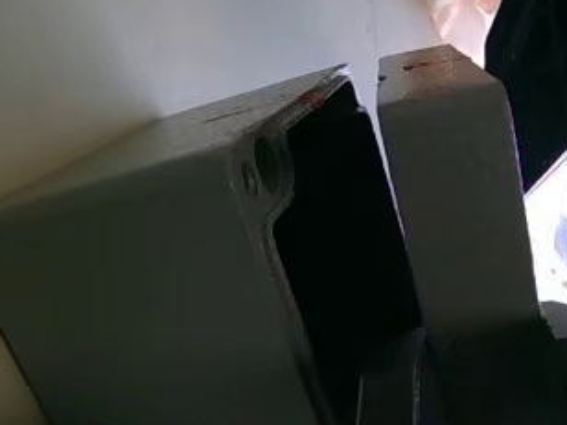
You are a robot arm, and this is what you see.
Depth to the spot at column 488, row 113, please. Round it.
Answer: 8cm
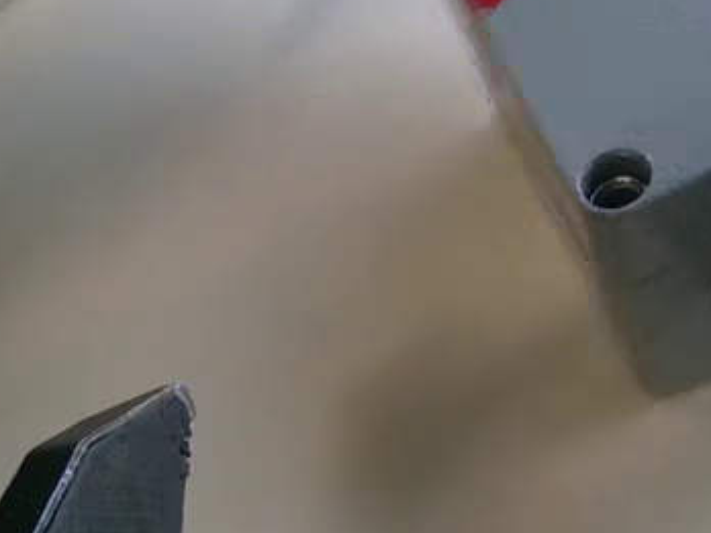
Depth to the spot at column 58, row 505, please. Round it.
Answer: 7cm
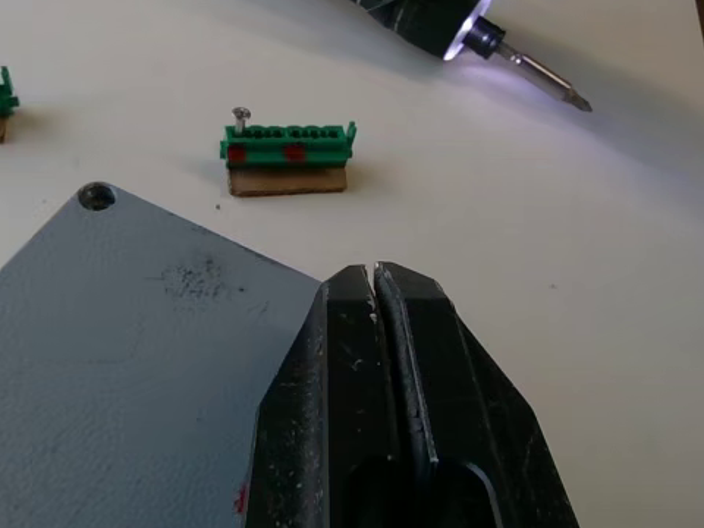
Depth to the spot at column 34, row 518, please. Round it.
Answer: 8cm
